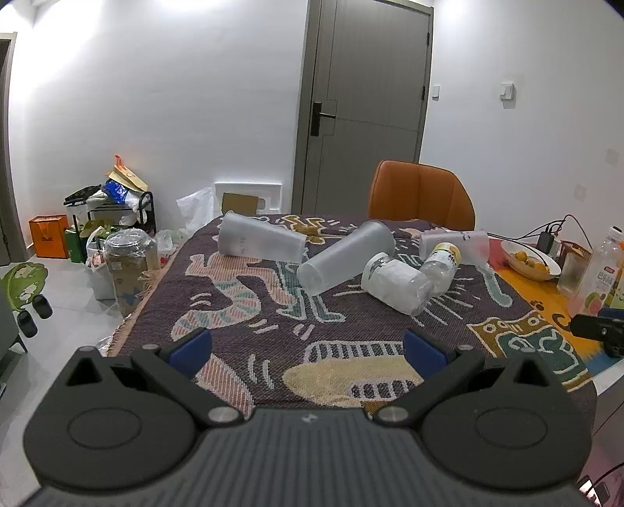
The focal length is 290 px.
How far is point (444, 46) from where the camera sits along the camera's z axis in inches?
53.93

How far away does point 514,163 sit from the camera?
39.83 inches

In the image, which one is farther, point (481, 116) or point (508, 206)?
point (481, 116)

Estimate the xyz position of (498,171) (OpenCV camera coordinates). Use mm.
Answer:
(909, -426, 1126)

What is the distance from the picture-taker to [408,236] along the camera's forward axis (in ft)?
2.268

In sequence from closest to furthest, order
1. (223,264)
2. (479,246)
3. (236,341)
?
1. (236,341)
2. (223,264)
3. (479,246)

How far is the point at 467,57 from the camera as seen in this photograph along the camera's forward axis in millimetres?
1173

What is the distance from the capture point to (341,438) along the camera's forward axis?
5.2 cm

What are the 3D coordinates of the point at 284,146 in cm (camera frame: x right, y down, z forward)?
(-16.0, -73.9, 178.8)

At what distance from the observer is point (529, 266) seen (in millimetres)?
570

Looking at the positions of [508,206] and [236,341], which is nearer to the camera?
[236,341]

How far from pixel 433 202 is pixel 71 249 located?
2.409 meters

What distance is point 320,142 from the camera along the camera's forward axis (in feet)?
5.924

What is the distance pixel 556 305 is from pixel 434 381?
0.684 metres

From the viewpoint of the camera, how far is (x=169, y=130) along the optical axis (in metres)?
1.620

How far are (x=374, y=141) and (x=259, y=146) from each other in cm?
78.0

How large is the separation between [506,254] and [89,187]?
239.0 centimetres

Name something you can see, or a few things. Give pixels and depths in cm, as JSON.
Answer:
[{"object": "yellow cap", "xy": [449, 247], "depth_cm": 51.2}, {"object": "orange chair", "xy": [421, 197], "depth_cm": 105.8}]
